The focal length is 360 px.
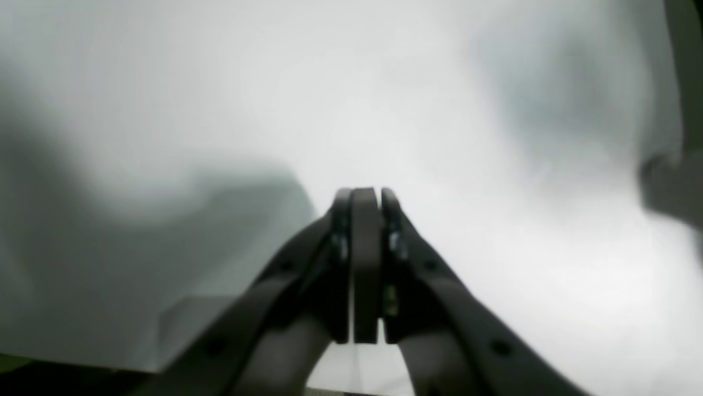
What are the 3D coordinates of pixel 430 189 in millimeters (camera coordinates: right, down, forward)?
(31, -3, 143)

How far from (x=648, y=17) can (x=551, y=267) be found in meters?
0.104

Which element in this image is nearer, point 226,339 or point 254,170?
point 226,339

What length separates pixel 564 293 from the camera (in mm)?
139

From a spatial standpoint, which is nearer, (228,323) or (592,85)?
(228,323)

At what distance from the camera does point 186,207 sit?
152 millimetres

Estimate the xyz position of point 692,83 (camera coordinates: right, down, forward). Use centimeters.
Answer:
(13.2, -4.4, 13.7)

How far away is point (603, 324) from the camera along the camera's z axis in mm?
138

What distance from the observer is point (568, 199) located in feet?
0.459

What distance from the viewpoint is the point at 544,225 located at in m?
0.140

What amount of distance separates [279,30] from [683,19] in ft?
0.519

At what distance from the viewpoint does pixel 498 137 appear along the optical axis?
5.58 inches

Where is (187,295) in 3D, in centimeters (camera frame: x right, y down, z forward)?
(-6.8, 4.1, 15.0)

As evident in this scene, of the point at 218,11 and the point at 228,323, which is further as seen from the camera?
the point at 218,11

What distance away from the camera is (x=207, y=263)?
15.0 centimetres

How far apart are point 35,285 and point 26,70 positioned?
3.74 inches

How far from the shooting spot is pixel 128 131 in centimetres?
15.7

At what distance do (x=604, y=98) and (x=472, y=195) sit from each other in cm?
6.4

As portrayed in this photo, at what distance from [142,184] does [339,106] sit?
89 mm

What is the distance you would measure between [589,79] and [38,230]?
0.783 ft

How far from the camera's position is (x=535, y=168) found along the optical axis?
14.1cm
